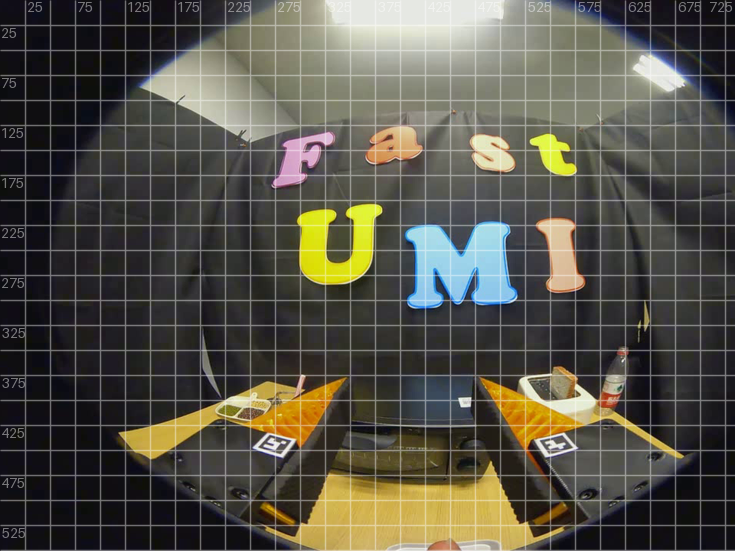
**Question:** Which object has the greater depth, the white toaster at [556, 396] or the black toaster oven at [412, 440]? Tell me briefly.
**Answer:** It would be the white toaster.

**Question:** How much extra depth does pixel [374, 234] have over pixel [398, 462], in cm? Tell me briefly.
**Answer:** By about 58cm.

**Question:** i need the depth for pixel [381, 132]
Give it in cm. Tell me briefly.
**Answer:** The camera is 96cm from pixel [381, 132].

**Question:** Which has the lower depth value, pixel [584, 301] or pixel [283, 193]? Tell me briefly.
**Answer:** Pixel [584, 301] sits closer.

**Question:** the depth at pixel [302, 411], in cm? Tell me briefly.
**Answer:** 10cm.

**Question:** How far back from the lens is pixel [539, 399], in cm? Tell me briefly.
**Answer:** Close to 32cm.

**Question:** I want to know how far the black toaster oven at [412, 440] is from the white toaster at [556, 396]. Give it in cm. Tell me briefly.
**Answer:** 30cm or so.

